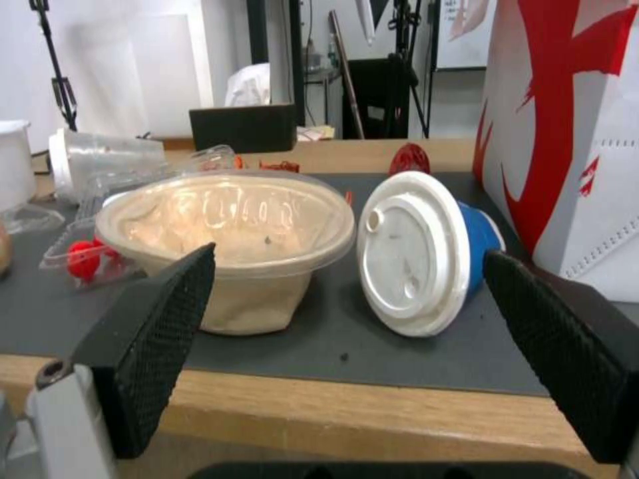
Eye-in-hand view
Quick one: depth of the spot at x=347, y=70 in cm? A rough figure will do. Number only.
242
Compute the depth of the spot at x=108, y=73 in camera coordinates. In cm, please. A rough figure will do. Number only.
86
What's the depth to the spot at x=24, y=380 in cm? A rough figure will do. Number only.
24
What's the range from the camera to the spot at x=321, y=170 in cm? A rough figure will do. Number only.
59
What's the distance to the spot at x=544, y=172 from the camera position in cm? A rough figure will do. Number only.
30
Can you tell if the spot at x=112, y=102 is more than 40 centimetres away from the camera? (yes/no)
Yes.
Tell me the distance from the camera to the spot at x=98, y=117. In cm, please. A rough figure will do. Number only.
89
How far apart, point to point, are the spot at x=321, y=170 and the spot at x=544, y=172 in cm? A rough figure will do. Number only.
36
